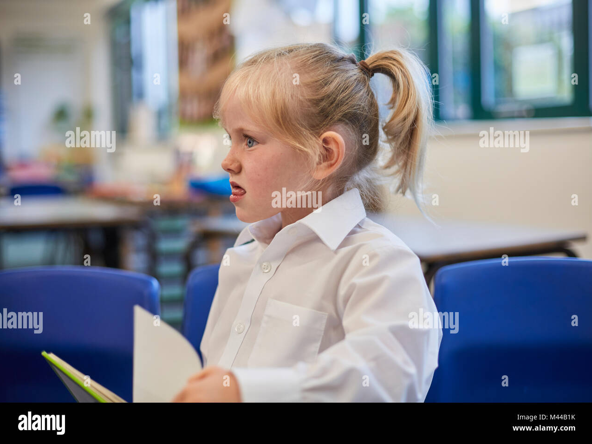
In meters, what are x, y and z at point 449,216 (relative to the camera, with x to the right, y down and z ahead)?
(0.70, -0.02, 2.74)

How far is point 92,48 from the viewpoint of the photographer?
8.52m

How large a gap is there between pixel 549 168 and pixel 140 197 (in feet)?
7.42

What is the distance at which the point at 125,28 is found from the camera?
290 inches

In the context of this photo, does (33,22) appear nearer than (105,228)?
No

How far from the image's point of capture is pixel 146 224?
113 inches

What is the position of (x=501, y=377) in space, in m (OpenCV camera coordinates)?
(0.37, 0.28, 1.09)

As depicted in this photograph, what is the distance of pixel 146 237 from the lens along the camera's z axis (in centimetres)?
350

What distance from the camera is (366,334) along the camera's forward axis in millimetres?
660

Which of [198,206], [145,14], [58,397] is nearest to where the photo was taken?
[58,397]

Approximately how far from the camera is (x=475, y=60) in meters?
2.91

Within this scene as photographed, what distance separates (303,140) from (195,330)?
0.50 metres

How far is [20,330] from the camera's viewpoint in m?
1.13

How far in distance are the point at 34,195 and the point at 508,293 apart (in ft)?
14.6

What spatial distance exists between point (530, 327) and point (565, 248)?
2.75 feet

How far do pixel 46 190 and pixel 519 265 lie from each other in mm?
4475

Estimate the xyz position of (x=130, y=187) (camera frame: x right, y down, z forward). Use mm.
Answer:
(-1083, -227, 3919)

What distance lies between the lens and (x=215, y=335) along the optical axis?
96cm

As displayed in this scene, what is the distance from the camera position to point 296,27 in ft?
12.6

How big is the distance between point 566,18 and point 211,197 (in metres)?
1.83

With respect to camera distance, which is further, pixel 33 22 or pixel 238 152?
pixel 33 22

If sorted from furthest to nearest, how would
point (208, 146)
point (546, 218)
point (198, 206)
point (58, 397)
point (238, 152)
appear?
point (208, 146) > point (198, 206) > point (546, 218) > point (58, 397) > point (238, 152)
